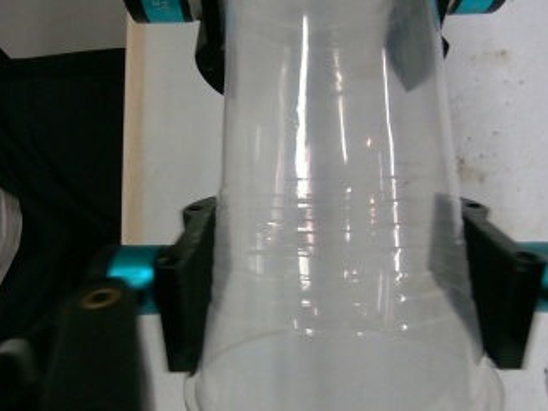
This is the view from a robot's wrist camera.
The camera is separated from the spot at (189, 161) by 208 millimetres.
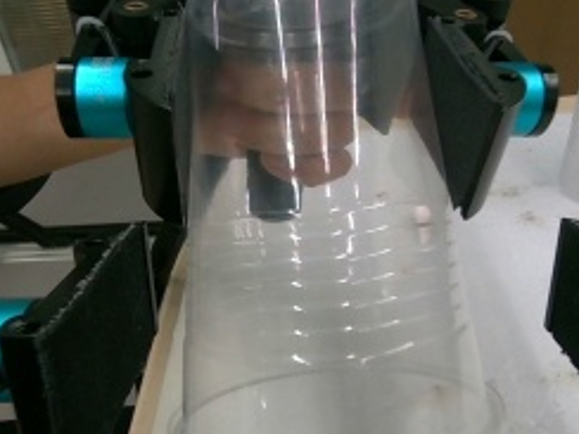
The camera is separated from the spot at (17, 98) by 346 millimetres.
